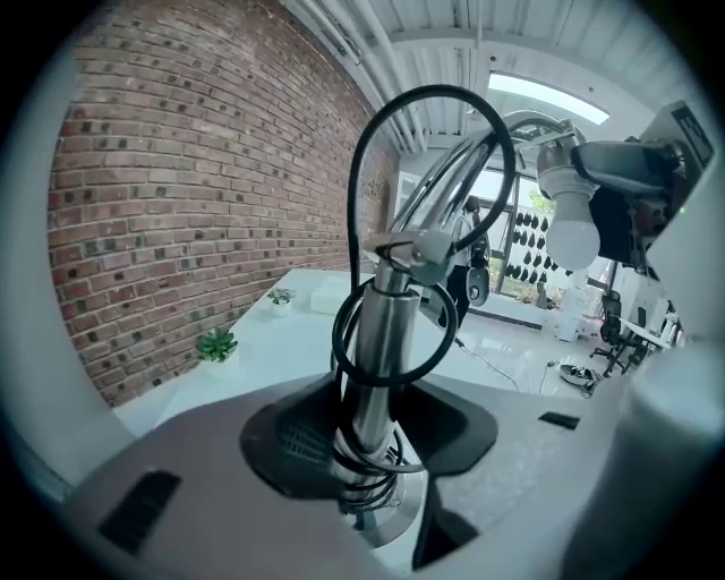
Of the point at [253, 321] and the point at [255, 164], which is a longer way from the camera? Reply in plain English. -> The point at [255, 164] is further.
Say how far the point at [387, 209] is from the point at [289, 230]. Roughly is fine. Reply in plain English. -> That's roughly 1.90 m.
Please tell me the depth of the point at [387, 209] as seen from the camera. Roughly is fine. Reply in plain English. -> Roughly 2.49 m from the viewpoint.
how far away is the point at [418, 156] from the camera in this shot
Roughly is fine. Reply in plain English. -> That's 2.48 m.
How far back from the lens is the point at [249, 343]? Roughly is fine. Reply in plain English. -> 0.33 m from the camera.
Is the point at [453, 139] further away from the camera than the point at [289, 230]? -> Yes.
